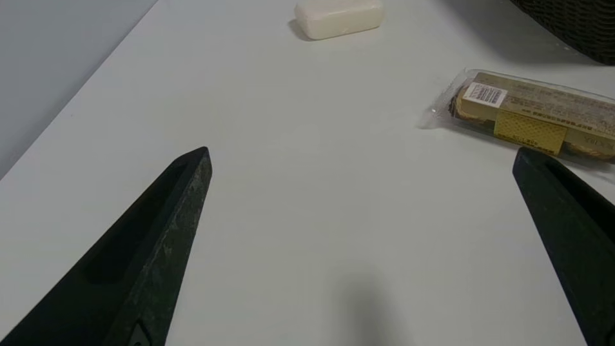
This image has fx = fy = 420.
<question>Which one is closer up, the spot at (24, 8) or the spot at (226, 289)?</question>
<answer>spot at (226, 289)</answer>
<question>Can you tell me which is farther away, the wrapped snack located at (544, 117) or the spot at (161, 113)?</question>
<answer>spot at (161, 113)</answer>
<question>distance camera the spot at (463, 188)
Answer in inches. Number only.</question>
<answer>11.0</answer>
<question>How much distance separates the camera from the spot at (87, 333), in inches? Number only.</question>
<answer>2.8</answer>
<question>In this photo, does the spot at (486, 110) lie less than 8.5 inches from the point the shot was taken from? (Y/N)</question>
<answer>N</answer>
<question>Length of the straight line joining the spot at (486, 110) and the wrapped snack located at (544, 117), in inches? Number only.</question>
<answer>1.6</answer>
